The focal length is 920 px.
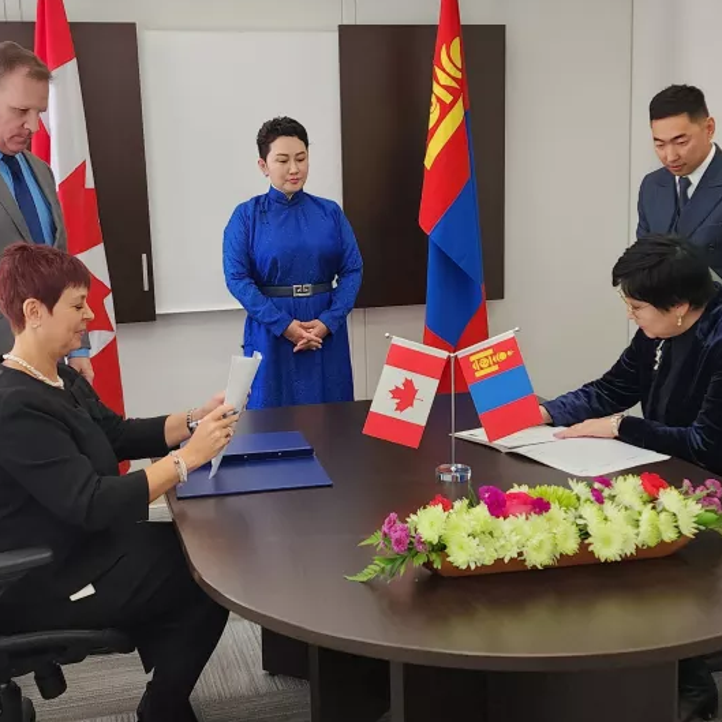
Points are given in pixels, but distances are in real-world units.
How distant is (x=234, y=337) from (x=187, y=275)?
38cm

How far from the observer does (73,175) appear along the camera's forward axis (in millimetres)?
3775

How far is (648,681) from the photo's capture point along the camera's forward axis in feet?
5.45

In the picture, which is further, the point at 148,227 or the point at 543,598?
the point at 148,227

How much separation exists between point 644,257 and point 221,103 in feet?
8.45

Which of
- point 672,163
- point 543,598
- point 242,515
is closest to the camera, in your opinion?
point 543,598

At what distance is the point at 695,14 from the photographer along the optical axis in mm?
4248

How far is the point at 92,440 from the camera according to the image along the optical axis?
2.02 metres

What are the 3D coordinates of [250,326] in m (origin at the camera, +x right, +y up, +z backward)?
(-0.44, 0.14, -3.66)

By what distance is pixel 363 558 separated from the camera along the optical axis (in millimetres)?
1639

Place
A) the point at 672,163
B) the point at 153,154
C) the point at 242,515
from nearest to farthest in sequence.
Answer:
the point at 242,515 → the point at 672,163 → the point at 153,154

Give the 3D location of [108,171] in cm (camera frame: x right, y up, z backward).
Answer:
(-113, 85, -408)

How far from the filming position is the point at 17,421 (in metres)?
1.84

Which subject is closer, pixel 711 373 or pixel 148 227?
pixel 711 373

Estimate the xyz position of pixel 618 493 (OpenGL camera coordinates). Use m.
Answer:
(0.45, -0.23, -1.63)

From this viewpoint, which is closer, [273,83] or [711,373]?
[711,373]

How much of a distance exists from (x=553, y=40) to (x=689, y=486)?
348 centimetres

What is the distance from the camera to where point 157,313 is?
430 centimetres

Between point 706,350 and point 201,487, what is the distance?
1.25 meters

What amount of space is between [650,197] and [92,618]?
2.46m

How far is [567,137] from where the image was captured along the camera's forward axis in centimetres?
470

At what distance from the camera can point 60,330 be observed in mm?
1989

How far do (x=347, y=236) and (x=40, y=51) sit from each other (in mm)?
1483
